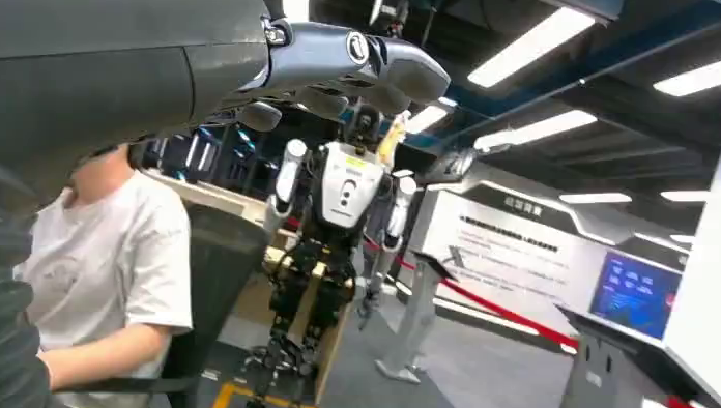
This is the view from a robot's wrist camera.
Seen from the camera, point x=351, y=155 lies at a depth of 179 centimeters.
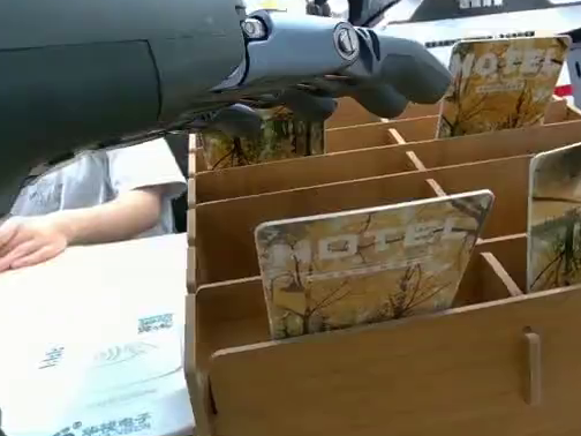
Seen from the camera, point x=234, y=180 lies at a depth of 22 centimeters.
